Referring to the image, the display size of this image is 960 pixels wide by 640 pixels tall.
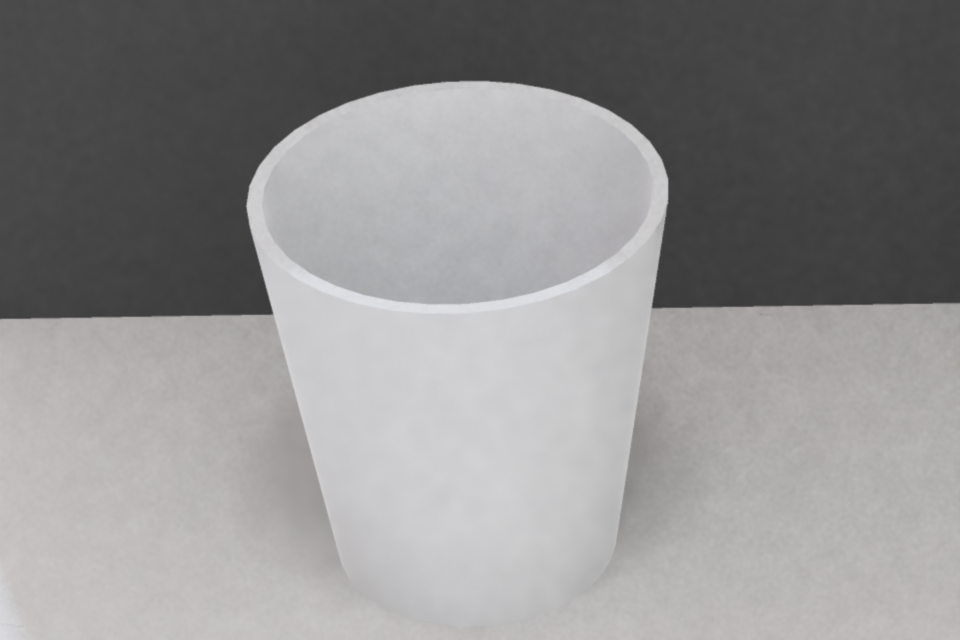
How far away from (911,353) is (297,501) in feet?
0.47

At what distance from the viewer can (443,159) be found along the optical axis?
835mm

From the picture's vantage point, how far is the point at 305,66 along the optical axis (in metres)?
0.88

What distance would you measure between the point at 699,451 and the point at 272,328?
0.11 m

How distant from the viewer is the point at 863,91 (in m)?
0.88

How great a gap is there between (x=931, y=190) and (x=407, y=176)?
128 millimetres

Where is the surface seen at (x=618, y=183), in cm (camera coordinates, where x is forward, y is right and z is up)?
(81.8, 2.8, 2.8)

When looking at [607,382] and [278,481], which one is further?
[278,481]

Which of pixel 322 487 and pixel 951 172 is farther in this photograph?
pixel 951 172

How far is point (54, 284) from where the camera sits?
0.92 m

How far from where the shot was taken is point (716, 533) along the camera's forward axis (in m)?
0.84

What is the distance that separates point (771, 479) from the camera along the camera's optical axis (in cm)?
85.9

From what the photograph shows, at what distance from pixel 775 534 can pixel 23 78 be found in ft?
0.64

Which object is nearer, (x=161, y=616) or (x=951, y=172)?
(x=161, y=616)

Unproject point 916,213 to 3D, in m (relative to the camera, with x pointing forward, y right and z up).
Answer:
(0.896, 0.097, 0.024)

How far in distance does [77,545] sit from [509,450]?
11.2 cm

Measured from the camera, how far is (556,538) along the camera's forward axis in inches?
31.98

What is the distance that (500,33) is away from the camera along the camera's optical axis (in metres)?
0.87

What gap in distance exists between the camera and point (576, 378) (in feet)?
2.57

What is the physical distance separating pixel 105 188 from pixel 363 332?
0.476ft

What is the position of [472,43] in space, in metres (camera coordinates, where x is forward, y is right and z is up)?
(0.874, -0.002, 0.060)
